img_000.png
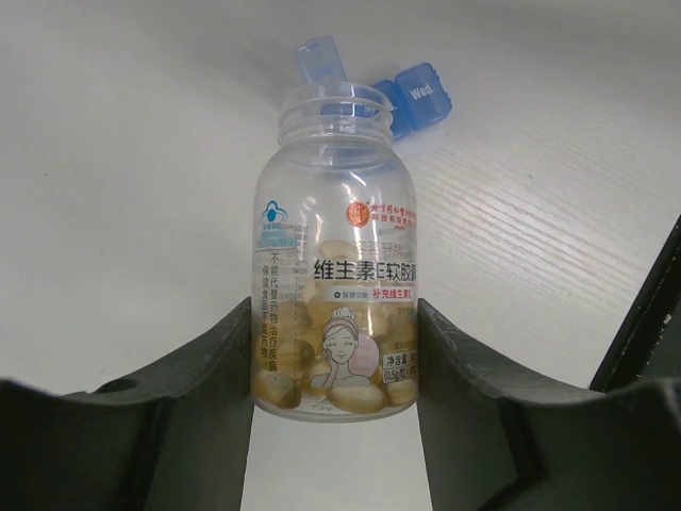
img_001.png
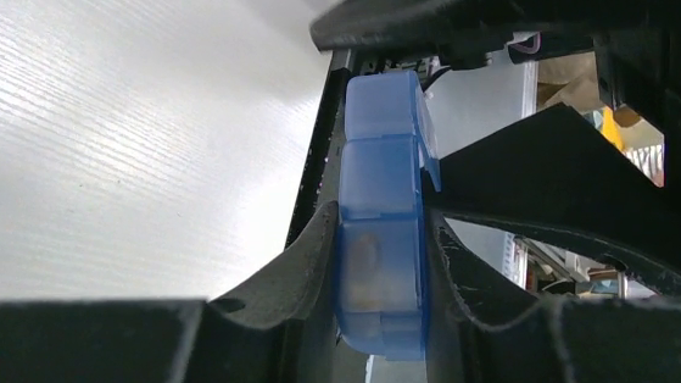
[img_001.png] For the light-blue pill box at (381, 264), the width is 2.3cm.
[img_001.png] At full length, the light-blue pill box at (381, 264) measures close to 8.6cm.
